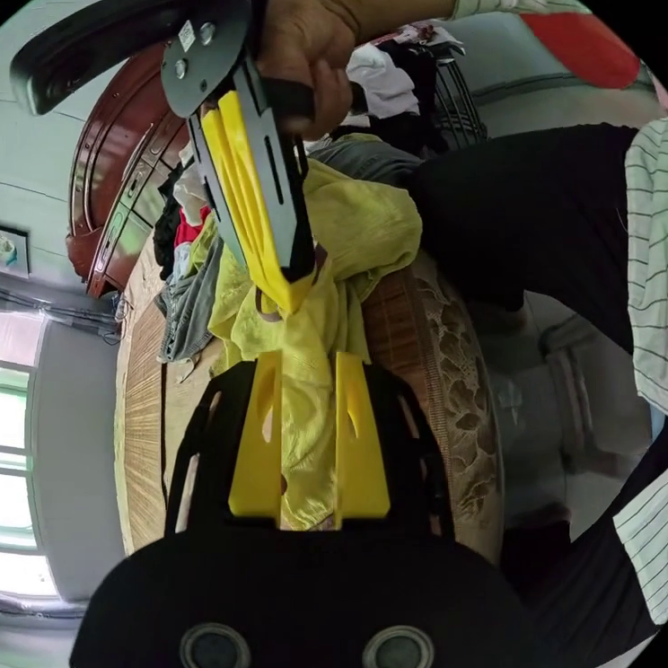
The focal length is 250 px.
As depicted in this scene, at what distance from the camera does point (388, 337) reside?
0.334 metres

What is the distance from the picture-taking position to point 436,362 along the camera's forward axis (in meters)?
0.296

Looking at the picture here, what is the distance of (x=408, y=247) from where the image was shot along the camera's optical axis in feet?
1.076

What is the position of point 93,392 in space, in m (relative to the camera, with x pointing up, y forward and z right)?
(-0.469, 1.563, -2.115)

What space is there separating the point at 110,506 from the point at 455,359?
8.942ft

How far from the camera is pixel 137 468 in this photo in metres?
0.858

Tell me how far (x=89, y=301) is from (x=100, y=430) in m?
1.218

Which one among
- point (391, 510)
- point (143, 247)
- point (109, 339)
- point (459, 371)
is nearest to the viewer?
point (391, 510)

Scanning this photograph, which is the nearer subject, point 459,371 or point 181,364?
point 459,371

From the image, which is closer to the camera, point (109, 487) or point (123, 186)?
point (123, 186)

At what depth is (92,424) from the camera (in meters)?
1.470

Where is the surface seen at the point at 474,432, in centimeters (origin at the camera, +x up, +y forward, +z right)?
(-11.9, 28.2, 18.1)

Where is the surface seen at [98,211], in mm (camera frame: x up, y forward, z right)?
(810, 1030, -1402)

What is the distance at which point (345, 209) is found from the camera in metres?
0.325

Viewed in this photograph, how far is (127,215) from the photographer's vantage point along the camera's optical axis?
102.6 cm

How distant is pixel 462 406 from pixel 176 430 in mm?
781

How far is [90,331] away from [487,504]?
2.857m

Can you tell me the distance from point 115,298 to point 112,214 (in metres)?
1.050

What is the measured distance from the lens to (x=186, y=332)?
22.23 inches

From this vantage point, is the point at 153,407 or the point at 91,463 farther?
the point at 91,463

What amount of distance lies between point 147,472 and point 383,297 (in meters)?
1.123

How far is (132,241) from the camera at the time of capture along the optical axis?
1.171 metres

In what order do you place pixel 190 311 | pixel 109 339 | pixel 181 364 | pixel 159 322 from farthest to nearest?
pixel 109 339, pixel 159 322, pixel 181 364, pixel 190 311
